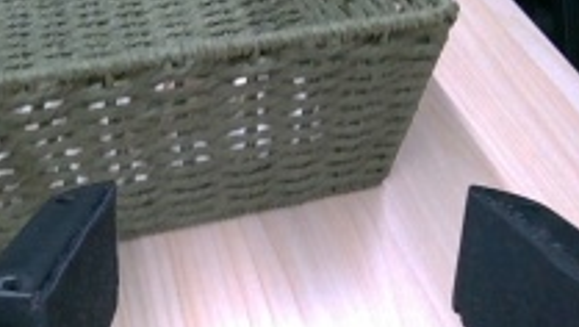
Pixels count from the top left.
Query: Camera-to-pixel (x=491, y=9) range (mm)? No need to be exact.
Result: ~447mm
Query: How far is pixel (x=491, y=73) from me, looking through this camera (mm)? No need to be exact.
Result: ~401mm
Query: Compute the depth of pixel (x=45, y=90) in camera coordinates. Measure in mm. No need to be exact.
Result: ~204mm
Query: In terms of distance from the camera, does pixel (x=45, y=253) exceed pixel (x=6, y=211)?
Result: No
